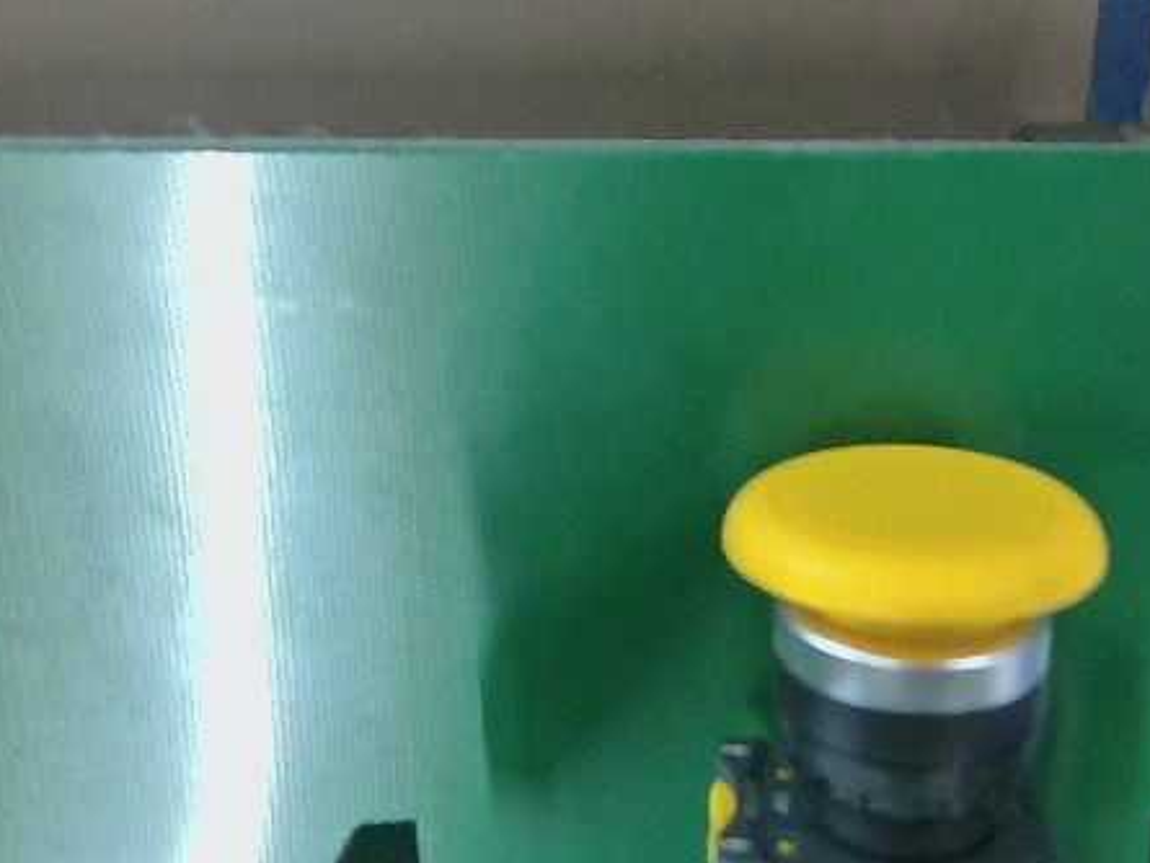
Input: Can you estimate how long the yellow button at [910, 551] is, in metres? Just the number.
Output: 0.041
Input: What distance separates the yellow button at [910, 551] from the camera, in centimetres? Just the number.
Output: 12.5
